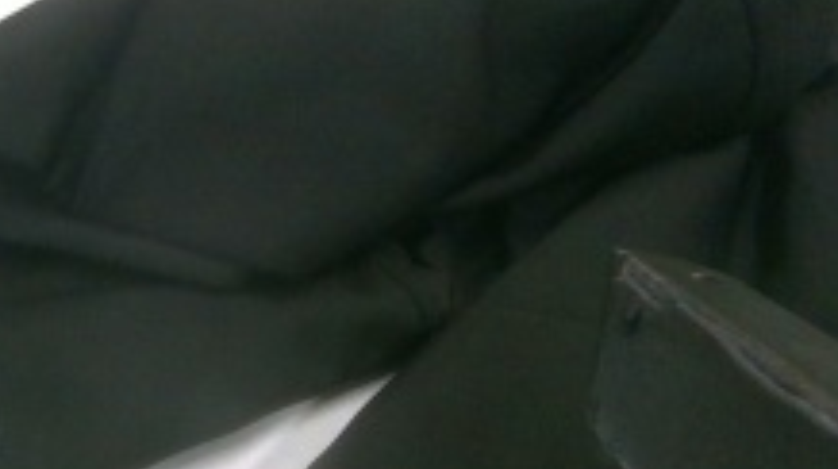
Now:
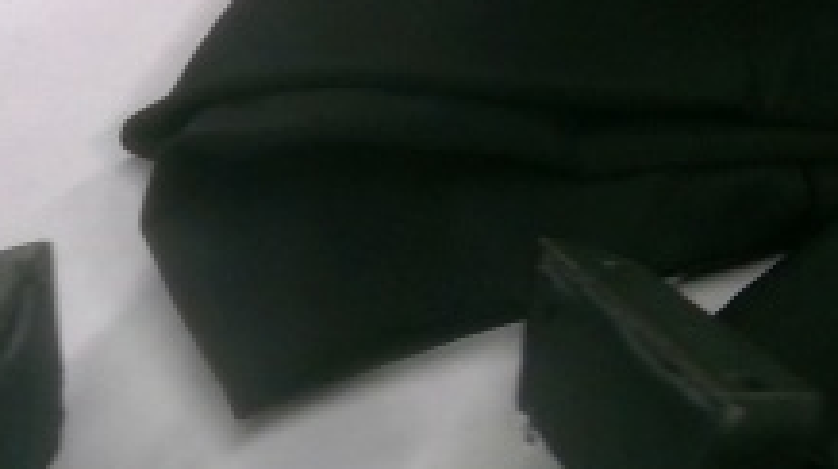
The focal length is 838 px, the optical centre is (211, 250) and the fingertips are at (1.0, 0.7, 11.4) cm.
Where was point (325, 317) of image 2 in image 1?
[57, 436]
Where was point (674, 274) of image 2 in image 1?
[310, 398]
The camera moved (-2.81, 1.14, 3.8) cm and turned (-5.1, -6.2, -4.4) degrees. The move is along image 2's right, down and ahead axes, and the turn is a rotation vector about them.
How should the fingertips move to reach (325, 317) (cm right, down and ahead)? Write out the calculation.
Same point in image 1: (57, 436)
Lens distortion: small
With the camera's turn undone = (57, 436) rotated by (5.1, 6.2, 4.4) degrees = (140, 348)
Shift in x = 140 - 325 = -185 px
Pixels from centre = 140 - 211 = -71 px
Depth = (focal length · move right - pixels from centre · move ahead) / shift = (838 · (-2.81) - (-71) · 3.8) / (-185) = (-2354.78 - (-269.8)) / (-185) = -2084.98 / (-185) = 11.3 cm
Right of the camera = (x - centre x) · depth / focal length = (325 - 211) · 11.3 / 838 = 1.5 cm
Down from the camera = (y - centre y) · depth / focal length = (317 - 250) · 11.3 / 838 = 0.9 cm
From the fingertips = (right, down, depth) - fingertips = (1.5, 0.9, 11.3) - (1.0, 0.7, 11.4) = (0.5, 0.2, -0.1) cm
Would the fingertips close on that exact spot? yes
